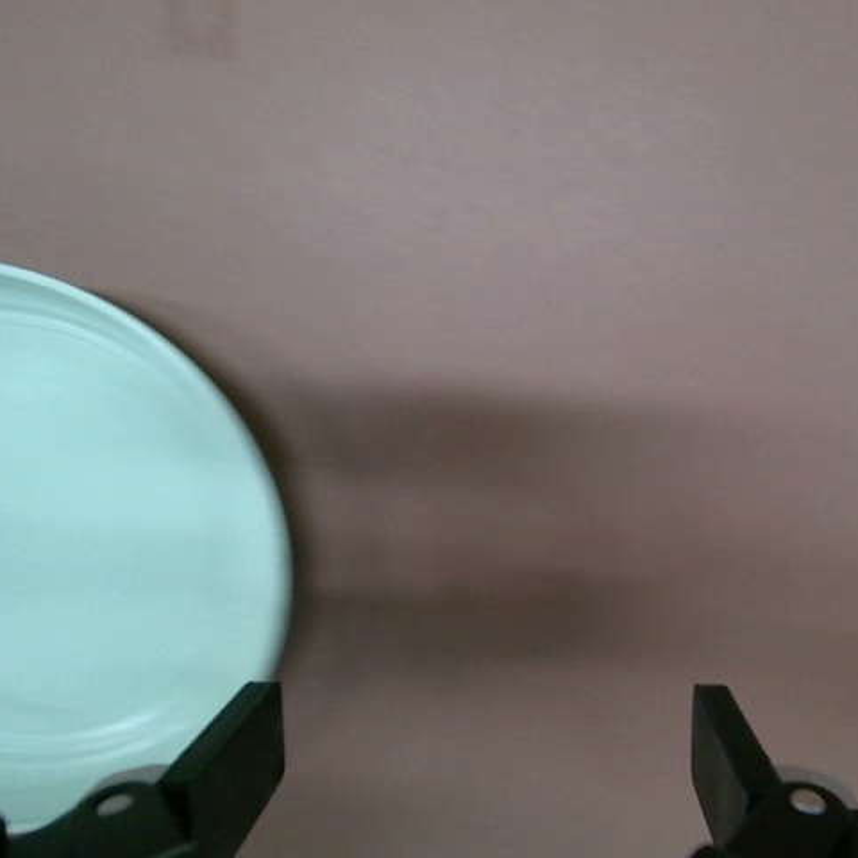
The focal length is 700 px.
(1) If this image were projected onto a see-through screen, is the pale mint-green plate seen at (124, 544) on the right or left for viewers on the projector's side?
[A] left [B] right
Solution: A
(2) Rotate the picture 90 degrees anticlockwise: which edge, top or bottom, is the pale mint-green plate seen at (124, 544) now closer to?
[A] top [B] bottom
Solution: B
